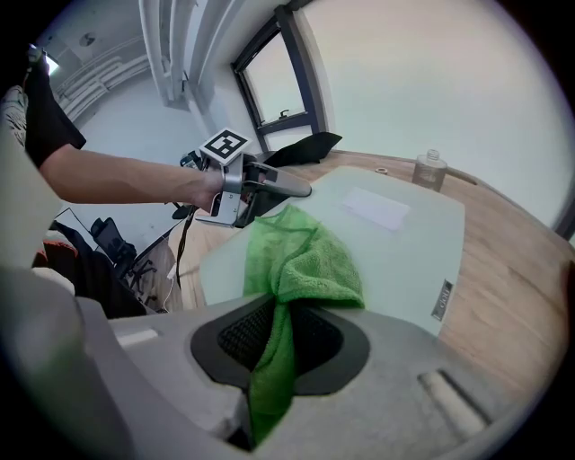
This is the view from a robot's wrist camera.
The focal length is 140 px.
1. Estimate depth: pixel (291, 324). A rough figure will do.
10 centimetres.
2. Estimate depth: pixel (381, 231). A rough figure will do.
13 centimetres.
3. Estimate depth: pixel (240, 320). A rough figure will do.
6 centimetres.
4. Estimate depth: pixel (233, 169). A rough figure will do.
17 centimetres.
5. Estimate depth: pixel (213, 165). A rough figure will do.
18 centimetres.
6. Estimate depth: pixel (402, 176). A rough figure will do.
28 centimetres.
